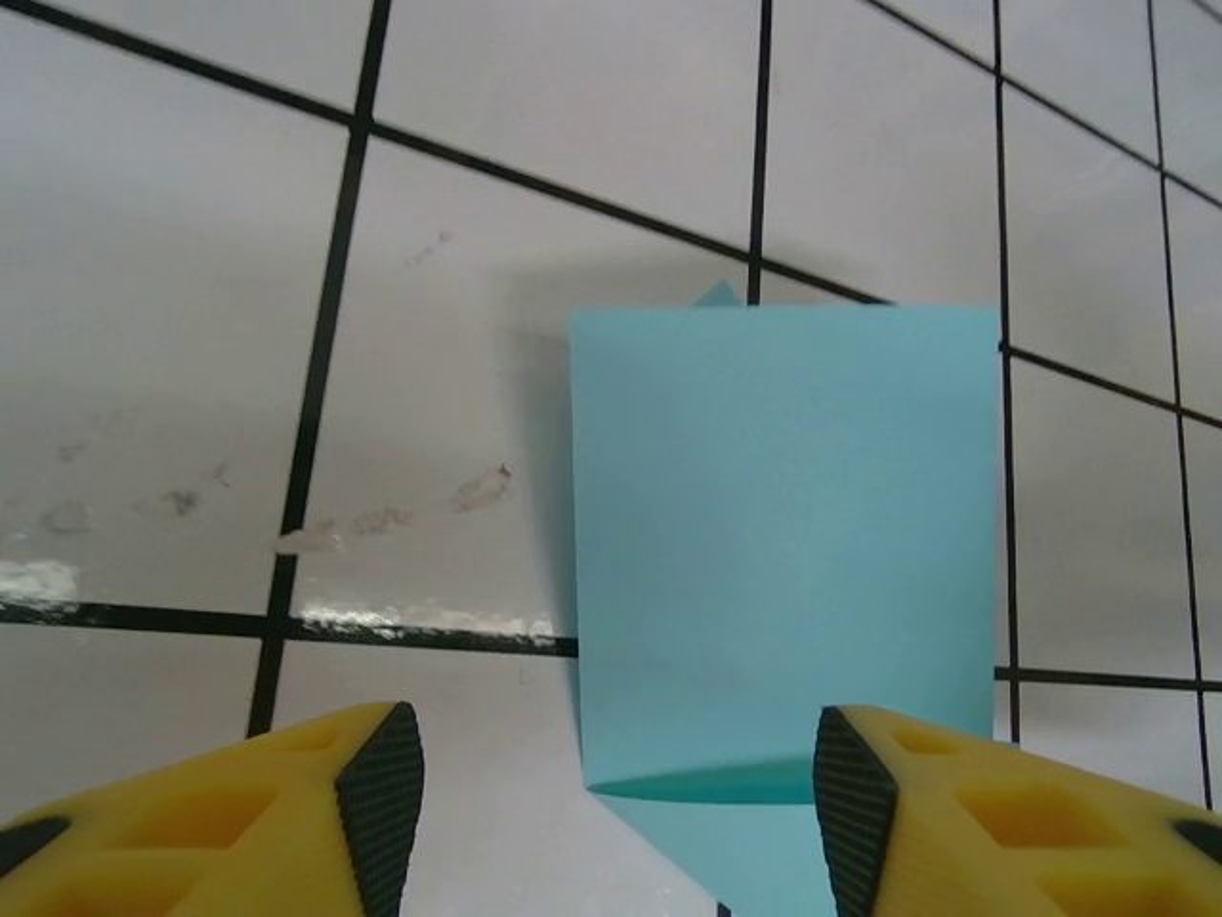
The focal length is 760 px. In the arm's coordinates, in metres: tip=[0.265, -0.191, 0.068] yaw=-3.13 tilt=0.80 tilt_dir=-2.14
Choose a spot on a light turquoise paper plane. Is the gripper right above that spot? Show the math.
Light turquoise paper plane: pixel (783, 554)
Where the gripper would land: (465, 690)
Gap right in the image ≈ 0.060 m
Gap up in the image ≈ 0.026 m
Image right, in the arm's axes = (cos(yaw), sin(yaw)) = (cos(-3.13), sin(-3.13)) = (-1.000, -0.012)
Image up, in the arm's axes = (-sin(yaw), cos(yaw)) = (0.012, -1.000)
Move = gap right × image right + gap up × image up = 0.060 × (-1.000, -0.012) + 0.026 × (0.012, -1.000) = (-0.060, -0.027) m
Target = tip + move = (0.265, -0.191) + (-0.060, -0.027) = (0.205, -0.218) m
Length of the move = √((-0.060)² + (-0.027)²) = 0.066 m
Lined up (within 0.02 m)? 0.066 ≥ 0.02, so no
